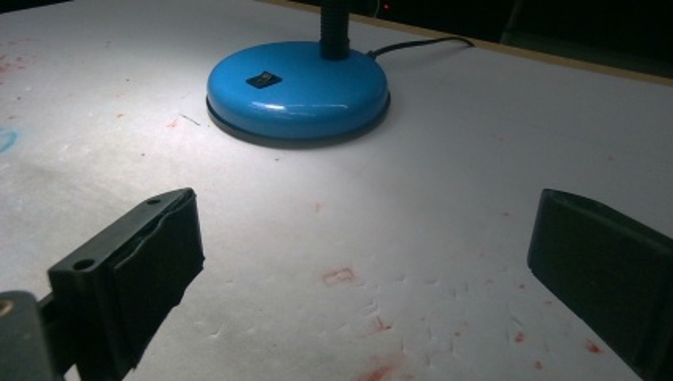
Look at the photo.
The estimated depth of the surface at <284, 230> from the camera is 174 millimeters.
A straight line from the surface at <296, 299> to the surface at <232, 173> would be 94 millimeters long.
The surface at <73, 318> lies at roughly 56 millimeters from the camera.
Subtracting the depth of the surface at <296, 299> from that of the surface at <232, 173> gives 61 millimeters.
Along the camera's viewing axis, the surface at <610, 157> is 232 millimeters out.
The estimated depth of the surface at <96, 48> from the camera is 347 millimeters.
